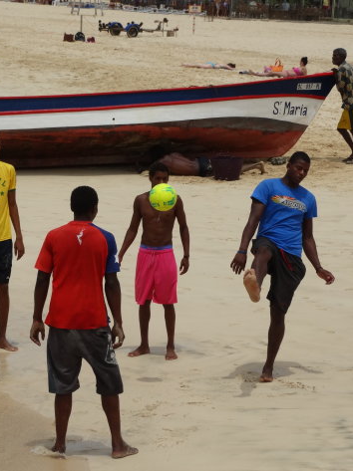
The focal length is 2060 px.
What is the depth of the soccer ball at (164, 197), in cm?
1444.5
